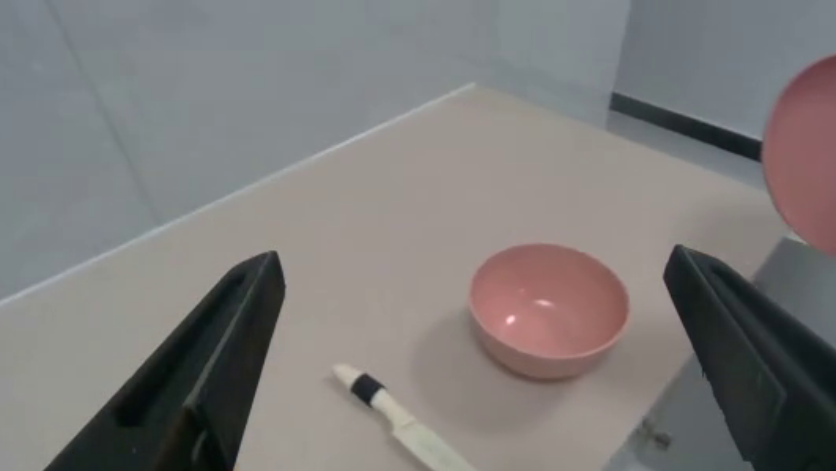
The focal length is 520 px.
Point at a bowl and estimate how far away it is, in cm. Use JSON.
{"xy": [547, 296], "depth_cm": 55.6}
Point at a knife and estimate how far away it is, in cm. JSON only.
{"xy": [429, 448], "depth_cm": 44.8}
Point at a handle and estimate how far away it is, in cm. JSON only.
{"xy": [366, 386], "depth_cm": 48.9}
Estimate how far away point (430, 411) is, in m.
0.486
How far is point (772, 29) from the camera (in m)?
1.194
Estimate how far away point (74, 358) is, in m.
0.545
